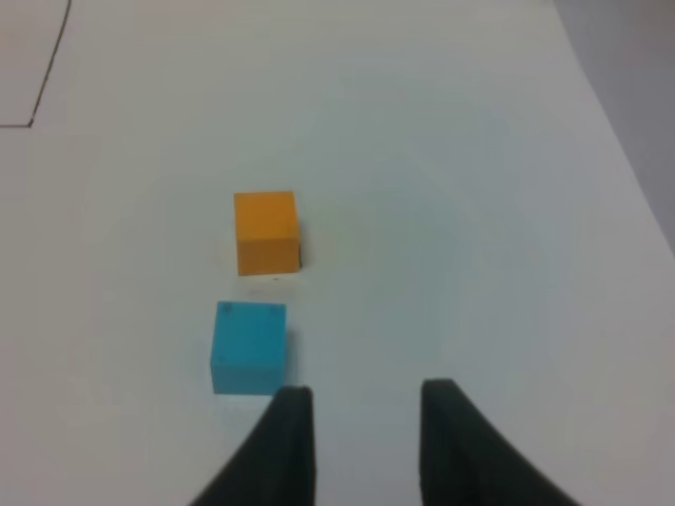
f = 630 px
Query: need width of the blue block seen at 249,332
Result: 40 millimeters
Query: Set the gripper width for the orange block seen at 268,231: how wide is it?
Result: 39 millimeters
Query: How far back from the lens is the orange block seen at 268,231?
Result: 405 millimeters
